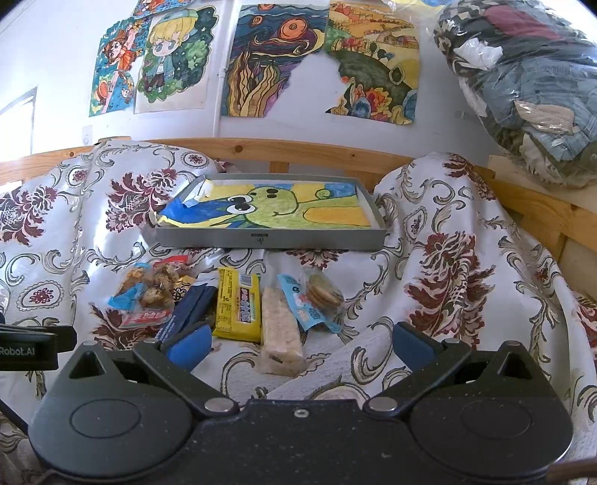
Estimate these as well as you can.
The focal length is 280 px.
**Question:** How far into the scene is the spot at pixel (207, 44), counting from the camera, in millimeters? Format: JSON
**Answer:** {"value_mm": 594}

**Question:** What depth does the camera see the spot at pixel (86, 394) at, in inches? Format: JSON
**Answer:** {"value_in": 1.8}

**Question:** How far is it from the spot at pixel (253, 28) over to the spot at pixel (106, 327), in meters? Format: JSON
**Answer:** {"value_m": 0.788}

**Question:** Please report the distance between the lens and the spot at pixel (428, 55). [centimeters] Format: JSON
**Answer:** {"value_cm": 55.7}

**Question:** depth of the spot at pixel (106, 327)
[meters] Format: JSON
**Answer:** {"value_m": 0.233}

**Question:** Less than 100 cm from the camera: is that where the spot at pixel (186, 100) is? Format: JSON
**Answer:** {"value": true}

